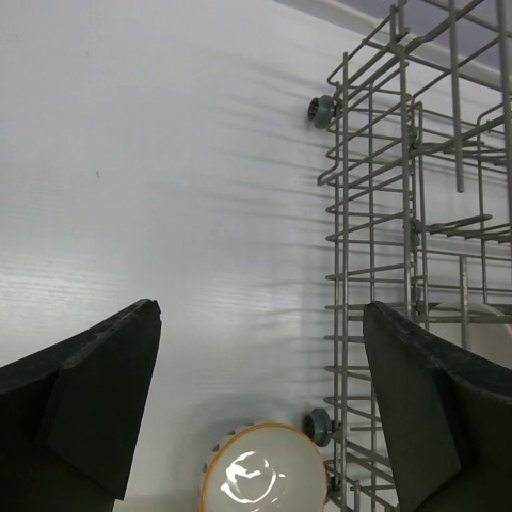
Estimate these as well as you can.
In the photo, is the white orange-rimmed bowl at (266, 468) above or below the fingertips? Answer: below
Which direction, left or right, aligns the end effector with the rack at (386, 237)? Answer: right
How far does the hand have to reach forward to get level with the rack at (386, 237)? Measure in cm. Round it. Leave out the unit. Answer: 24
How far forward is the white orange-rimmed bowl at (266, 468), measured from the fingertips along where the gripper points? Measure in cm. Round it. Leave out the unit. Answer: 1
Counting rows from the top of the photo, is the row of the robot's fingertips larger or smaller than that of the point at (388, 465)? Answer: smaller
